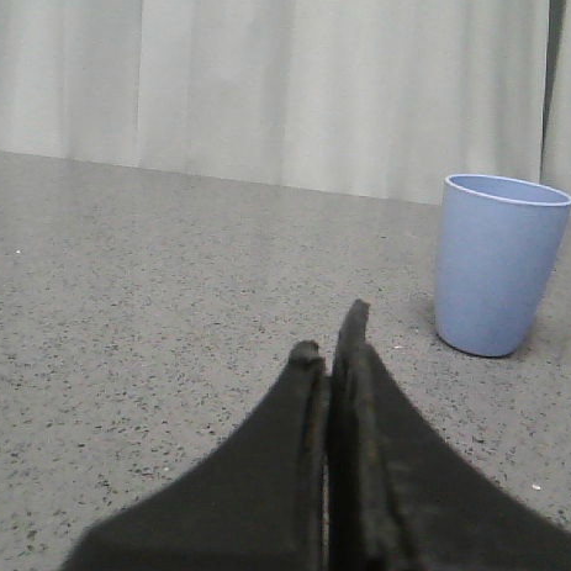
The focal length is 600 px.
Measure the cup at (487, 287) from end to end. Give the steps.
Physical size ≈ 12.1 cm
Opposite edges: (473, 352), (512, 179)
Size in the image = √((512 - 473)² + (352 - 179)²) = 177 px
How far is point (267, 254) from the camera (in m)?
0.525
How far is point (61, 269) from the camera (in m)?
0.436
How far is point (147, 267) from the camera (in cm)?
46.3
